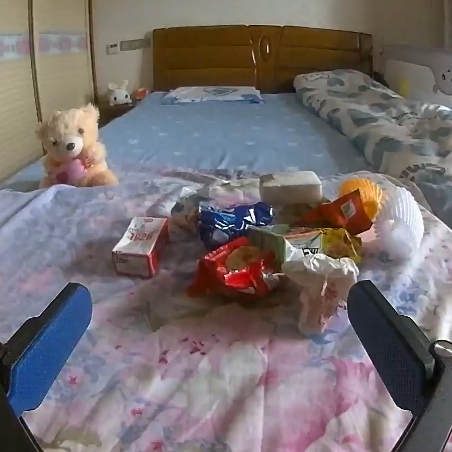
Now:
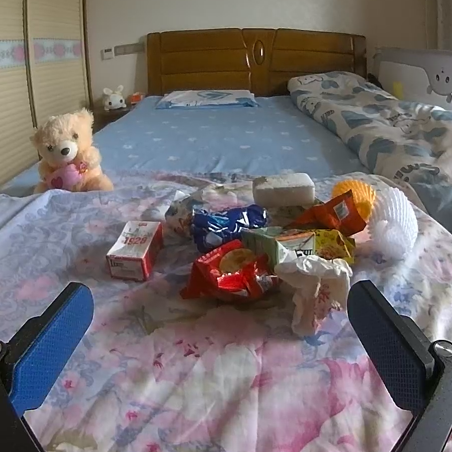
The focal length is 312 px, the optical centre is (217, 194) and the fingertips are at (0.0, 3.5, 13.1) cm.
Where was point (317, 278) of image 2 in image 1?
[324, 276]
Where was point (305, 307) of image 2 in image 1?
[312, 305]
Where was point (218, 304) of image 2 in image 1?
[224, 302]
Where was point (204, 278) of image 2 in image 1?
[211, 275]
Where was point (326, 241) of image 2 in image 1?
[333, 240]
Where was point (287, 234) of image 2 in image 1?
[294, 232]
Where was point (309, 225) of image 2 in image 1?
[316, 223]
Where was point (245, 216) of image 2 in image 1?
[251, 214]
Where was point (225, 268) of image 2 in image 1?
[232, 265]
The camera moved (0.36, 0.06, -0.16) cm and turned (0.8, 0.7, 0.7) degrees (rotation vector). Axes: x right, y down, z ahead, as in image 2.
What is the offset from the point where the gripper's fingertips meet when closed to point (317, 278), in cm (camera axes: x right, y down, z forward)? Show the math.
In image 1: (324, 276)
Lens distortion: too large to triangulate
Estimated depth ~ 24.6 cm
Right of the camera ~ 8.4 cm
Down from the camera ~ 7.0 cm
Offset = (right, down, depth) - fingertips = (8.4, 7.0, 24.6) - (0.0, 3.5, 13.1) = (8.4, 3.5, 11.5) cm
Is that point where the fingertips would close? no
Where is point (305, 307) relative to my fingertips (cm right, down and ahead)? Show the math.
In image 1: (312, 305)
Lens distortion: too large to triangulate
Estimated depth ~ 24.8 cm
Right of the camera ~ 7.6 cm
Down from the camera ~ 9.7 cm
Offset = (right, down, depth) - fingertips = (7.6, 9.7, 24.8) - (0.0, 3.5, 13.1) = (7.6, 6.2, 11.7) cm
Is that point where the fingertips would close? no
